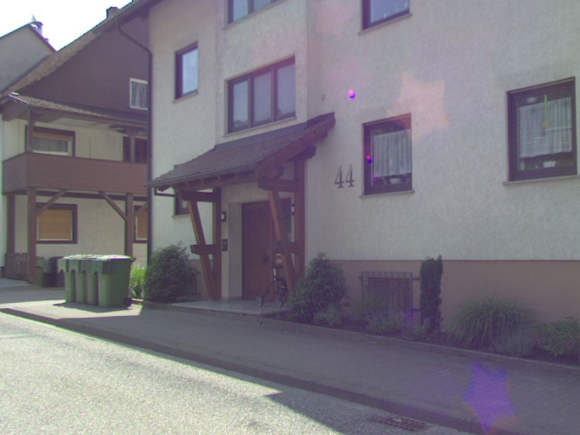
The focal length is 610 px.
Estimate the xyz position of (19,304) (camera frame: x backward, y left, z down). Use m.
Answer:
(-16.69, 6.75, 2.16)

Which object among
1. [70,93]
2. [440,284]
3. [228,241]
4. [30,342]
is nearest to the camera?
[440,284]

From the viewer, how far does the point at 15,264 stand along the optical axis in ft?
71.8

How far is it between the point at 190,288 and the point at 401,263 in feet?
19.0

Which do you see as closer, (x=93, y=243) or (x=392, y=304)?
(x=392, y=304)

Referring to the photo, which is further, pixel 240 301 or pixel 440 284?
pixel 240 301

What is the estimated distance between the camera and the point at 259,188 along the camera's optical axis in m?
10.7

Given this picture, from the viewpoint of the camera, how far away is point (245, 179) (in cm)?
1080

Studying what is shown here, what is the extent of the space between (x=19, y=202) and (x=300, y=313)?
16546 millimetres

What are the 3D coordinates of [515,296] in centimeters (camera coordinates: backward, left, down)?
(-804, -309, 106)

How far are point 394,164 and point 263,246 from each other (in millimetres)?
3840

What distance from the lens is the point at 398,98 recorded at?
9.90 meters

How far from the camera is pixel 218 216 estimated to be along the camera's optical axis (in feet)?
44.1

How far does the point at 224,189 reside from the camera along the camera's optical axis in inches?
459

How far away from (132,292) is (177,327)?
15.1 feet

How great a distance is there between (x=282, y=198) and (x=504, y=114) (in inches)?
183

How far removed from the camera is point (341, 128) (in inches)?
431

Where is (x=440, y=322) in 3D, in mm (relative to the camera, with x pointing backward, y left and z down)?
(-8362, -2115, 1432)

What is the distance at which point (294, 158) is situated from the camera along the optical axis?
35.3 ft

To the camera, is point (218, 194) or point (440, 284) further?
point (218, 194)

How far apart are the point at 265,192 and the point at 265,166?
2.43 ft

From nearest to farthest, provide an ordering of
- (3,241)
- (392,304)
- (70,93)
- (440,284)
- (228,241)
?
(440,284), (392,304), (228,241), (3,241), (70,93)

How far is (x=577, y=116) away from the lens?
7449 millimetres
